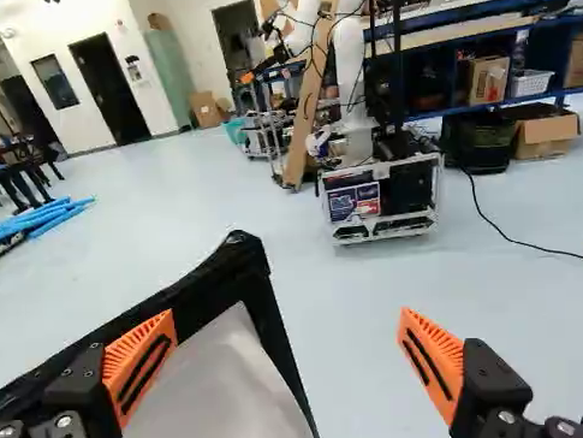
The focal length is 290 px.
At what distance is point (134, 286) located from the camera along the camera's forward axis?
5.373ft

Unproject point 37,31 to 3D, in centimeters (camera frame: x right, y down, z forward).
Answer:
(-495.5, -363.7, 581.8)

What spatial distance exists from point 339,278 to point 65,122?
7853 mm

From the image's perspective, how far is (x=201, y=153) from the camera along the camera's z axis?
4.452 metres

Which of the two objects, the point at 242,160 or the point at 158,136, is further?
the point at 158,136

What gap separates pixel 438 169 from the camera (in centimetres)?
136.5

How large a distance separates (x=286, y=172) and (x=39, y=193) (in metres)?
3.283

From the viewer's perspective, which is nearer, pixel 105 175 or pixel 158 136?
pixel 105 175

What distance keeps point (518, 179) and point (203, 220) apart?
2193 millimetres

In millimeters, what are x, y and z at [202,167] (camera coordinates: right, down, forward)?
(-1141, -637, 3756)

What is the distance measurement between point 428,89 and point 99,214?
3.214 metres

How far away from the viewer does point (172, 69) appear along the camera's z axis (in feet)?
20.915

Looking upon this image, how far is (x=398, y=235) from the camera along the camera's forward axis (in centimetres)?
150.8

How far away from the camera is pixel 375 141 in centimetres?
165.6

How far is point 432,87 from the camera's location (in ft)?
7.417

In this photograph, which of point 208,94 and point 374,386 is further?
point 208,94

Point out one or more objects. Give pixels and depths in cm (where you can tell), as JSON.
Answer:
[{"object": "black-edged door", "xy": [233, 415]}, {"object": "wheeled case", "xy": [382, 200], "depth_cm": 145.9}]

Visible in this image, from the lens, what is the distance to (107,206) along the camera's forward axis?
3.140 m
